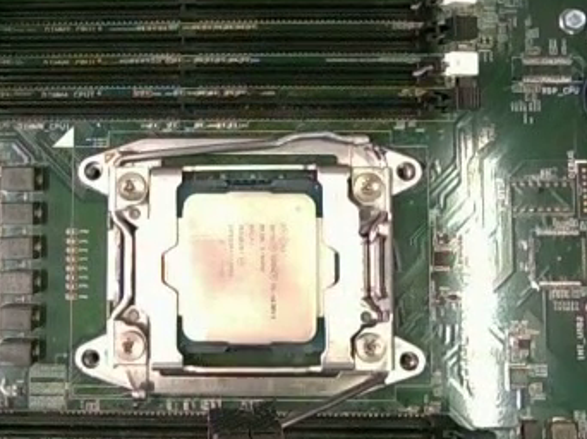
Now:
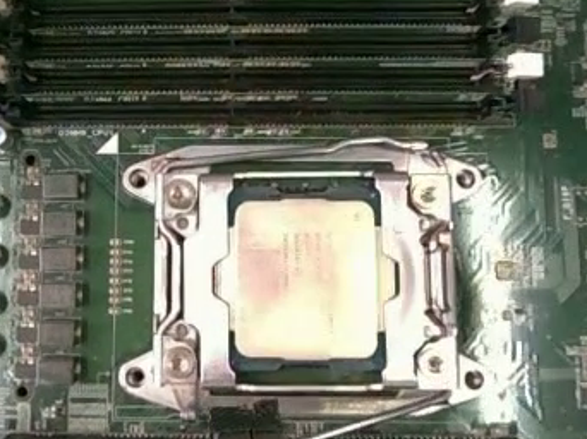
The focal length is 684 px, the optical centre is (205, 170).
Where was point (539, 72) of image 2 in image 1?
[474, 71]
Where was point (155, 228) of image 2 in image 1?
[108, 219]
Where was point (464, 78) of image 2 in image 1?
[406, 73]
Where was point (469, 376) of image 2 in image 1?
[404, 357]
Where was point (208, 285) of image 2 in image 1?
[158, 273]
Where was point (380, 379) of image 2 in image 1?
[319, 361]
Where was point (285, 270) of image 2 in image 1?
[231, 259]
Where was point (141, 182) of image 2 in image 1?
[96, 174]
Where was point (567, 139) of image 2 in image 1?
[505, 133]
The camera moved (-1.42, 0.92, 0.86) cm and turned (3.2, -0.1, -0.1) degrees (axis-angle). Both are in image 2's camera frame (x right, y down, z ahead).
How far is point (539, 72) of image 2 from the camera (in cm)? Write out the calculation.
Match in image 1: (474, 71)
Lens distortion: small
With the camera's turn undone = (474, 71) rotated by (-3.2, 0.1, 0.1) degrees = (474, 110)
Parallax in x = 474 - 539 = -65 px
Pixels from centre = 474 - 205 = 269 px
Depth = (focal length × move right - pixels from centre × move ahead) / parallax = (684 × (-1.42) - 269 × 0.86) / (-65) = (-971.28 - 231.34) / (-65) = -1202.62 / (-65) = 18.5 cm
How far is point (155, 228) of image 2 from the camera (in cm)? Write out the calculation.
Match in image 1: (108, 219)
Lens distortion: small
With the camera's turn undone = (108, 219) rotated by (-3.2, 0.1, 0.1) degrees = (109, 257)
Parallax in x = 109 - 155 = -46 px
Pixels from centre = 109 - 205 = -96 px
Depth = (focal length × move right - pixels from centre × move ahead) / parallax = (684 × (-1.42) - (-96) × 0.86) / (-46) = (-971.28 - (-82.56)) / (-46) = -888.72 / (-46) = 19.3 cm
